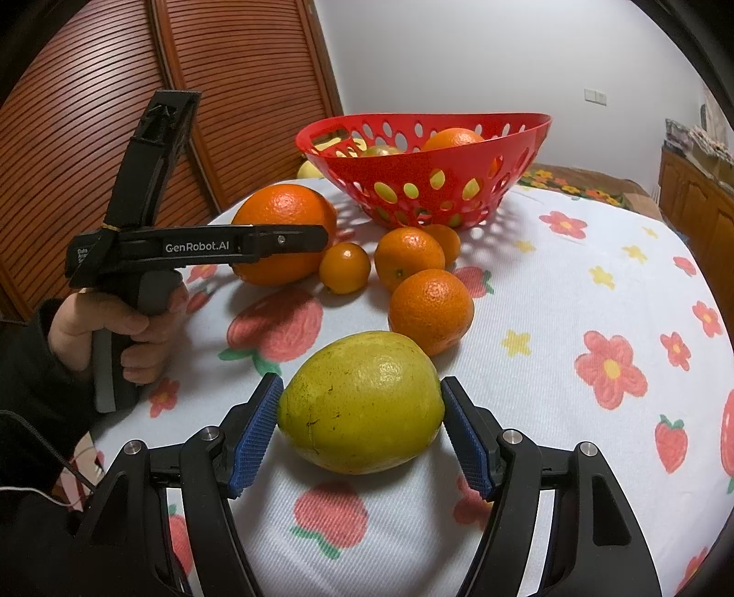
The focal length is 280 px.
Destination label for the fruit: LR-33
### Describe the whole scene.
Fruit and a red basket with holes sit on a table covered by a white cloth printed with flowers, strawberries and stars. A gripper in the foreground holds a yellow-green fruit, while a hand on the left holds another gripper device beside a big orange. Slatted wooden doors and a pale wall are in the background.

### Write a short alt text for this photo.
A gripper holds a yellow-green fruit above a patterned tablecloth, with oranges and a red basket behind it.

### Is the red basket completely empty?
No, there is fruit inside the basket.

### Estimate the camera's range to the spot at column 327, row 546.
~8.6 cm

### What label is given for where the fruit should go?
LR-33

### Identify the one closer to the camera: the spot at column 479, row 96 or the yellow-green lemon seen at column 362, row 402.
The yellow-green lemon seen at column 362, row 402

